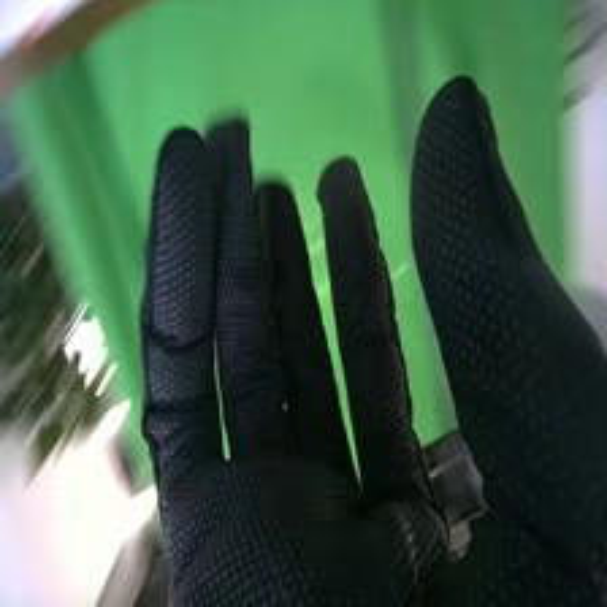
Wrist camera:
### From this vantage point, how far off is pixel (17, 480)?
about 2229 millimetres

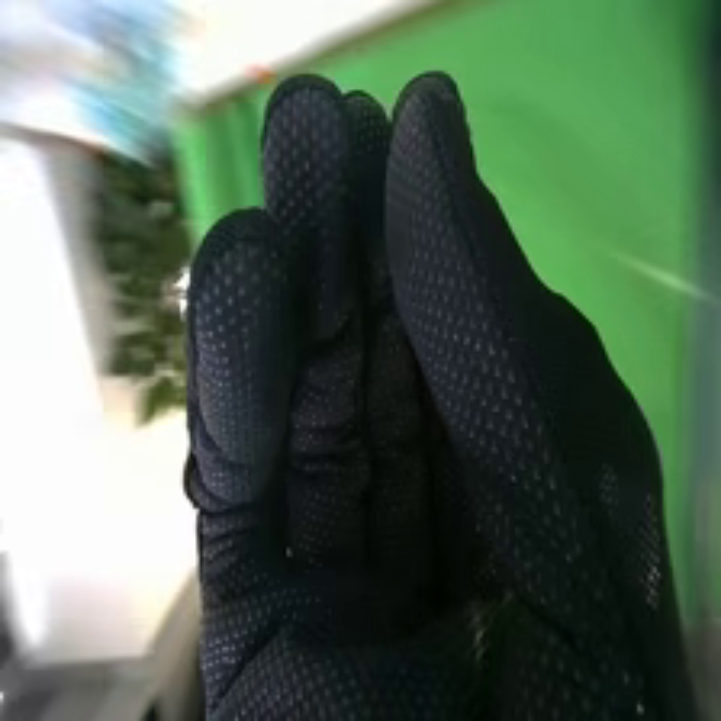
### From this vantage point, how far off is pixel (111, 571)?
about 2528 millimetres

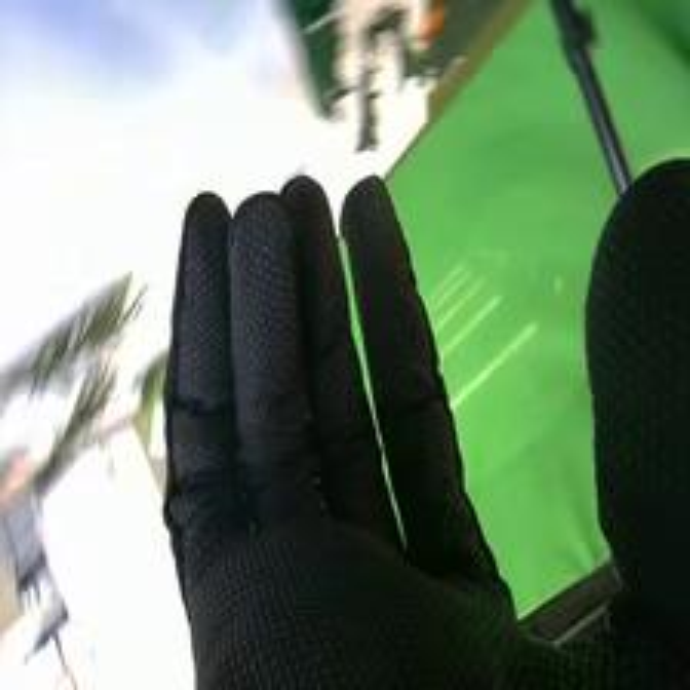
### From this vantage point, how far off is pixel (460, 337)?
about 1257 millimetres

